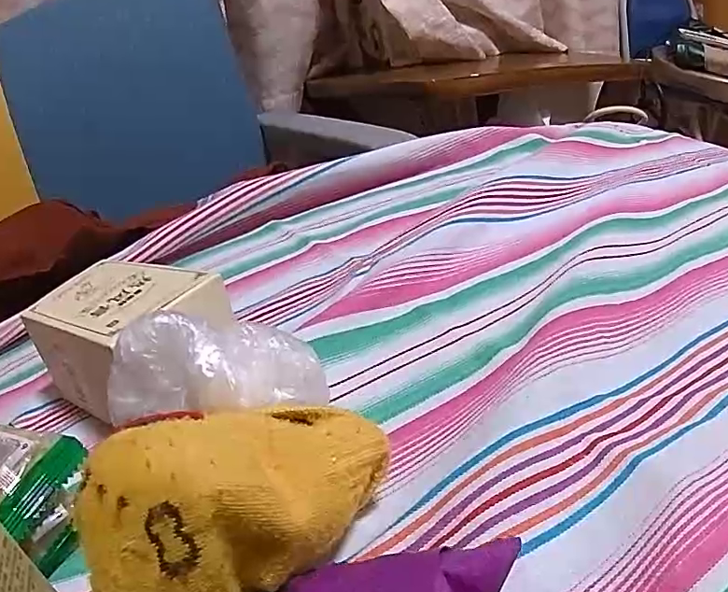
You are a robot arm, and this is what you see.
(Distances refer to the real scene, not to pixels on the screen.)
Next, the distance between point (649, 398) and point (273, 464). 12.8 centimeters.
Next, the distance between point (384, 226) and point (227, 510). 25.7 centimeters.
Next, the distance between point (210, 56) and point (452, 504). 93.2 centimeters.
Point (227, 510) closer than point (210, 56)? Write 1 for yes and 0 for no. 1
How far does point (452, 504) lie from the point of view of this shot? 14.6 centimeters.
